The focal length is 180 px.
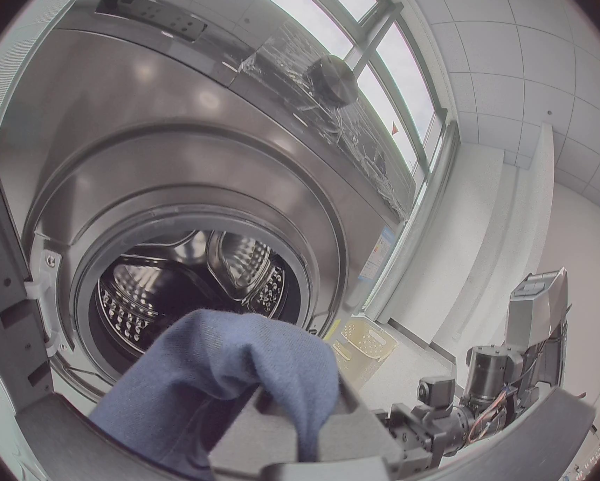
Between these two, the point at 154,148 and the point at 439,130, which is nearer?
the point at 154,148

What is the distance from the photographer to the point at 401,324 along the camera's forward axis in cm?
199.6

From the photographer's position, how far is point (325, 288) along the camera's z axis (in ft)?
0.967

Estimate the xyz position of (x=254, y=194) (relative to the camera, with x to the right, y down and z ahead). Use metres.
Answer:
(-0.046, -0.047, 0.177)

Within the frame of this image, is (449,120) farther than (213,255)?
Yes

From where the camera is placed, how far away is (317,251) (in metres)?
0.255

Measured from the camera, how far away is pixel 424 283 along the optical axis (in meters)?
1.912

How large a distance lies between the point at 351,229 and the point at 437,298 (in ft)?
7.483

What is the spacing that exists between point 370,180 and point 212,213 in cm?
20.9

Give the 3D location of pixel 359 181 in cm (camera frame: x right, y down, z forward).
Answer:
(8.1, -8.1, 23.6)

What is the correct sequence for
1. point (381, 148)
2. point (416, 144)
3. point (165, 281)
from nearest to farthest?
point (381, 148) → point (165, 281) → point (416, 144)

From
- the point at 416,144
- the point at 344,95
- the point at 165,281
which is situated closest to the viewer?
the point at 344,95

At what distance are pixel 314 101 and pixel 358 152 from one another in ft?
0.276

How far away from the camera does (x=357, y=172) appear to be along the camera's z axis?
225 mm

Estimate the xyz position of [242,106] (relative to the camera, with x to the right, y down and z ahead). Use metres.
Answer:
(-0.049, -0.114, 0.131)

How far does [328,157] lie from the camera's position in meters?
0.195

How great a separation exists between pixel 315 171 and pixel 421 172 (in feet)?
7.944

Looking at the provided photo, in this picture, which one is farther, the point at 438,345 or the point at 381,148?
the point at 438,345

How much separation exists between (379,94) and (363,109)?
1526 mm

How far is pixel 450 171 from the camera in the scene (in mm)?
1913

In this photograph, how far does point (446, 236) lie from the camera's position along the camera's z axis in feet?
6.080

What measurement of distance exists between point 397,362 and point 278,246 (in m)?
1.690

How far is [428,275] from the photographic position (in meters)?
1.901
